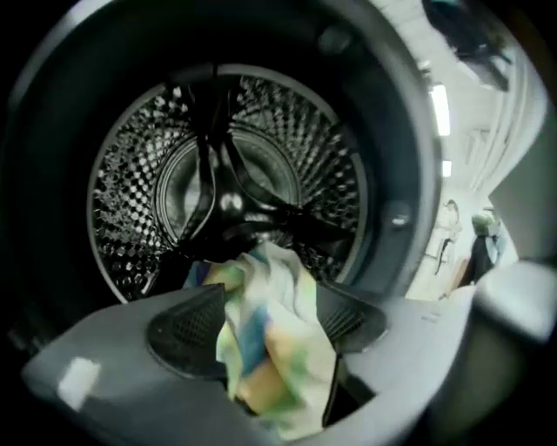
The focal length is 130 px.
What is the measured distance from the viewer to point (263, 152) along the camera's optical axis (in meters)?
0.435

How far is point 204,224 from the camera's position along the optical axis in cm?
42.6

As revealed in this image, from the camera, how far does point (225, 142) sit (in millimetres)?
386

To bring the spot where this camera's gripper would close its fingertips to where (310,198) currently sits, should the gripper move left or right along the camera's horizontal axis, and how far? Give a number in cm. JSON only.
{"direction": "right", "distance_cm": 10.8}

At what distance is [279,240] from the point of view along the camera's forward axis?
0.530 metres

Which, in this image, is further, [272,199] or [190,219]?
[272,199]

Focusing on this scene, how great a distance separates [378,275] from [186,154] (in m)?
0.555

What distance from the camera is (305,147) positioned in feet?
1.091

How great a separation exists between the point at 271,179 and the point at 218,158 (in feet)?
0.640

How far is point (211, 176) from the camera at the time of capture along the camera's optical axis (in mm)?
386

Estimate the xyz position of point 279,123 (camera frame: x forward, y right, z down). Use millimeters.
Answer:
(318, 11, -276)

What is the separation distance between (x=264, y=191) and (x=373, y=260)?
40.3cm

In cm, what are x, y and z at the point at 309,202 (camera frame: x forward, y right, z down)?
(43.7, 11.4, -6.4)

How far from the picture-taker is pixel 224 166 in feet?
1.351

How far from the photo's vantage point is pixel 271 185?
0.476 metres

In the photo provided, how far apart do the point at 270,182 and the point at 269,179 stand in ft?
0.043

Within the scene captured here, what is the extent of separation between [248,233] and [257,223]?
5.0 centimetres

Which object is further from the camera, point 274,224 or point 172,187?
point 274,224

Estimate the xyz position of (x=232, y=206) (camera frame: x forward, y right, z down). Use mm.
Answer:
(475, -162, -57)

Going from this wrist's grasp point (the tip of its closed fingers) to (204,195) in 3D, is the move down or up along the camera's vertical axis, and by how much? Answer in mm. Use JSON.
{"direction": "up", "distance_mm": 137}

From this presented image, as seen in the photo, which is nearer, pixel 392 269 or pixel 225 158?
pixel 392 269

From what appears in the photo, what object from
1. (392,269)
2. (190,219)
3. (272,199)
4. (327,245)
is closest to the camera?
(392,269)

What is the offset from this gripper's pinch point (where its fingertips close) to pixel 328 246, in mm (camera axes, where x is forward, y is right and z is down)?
(211, 127, 10)

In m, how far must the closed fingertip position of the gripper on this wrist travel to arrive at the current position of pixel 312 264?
0.280

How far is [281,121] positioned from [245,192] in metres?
0.267

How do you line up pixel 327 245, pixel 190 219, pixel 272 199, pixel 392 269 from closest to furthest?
pixel 392 269 < pixel 327 245 < pixel 190 219 < pixel 272 199

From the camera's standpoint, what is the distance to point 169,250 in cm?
36.6
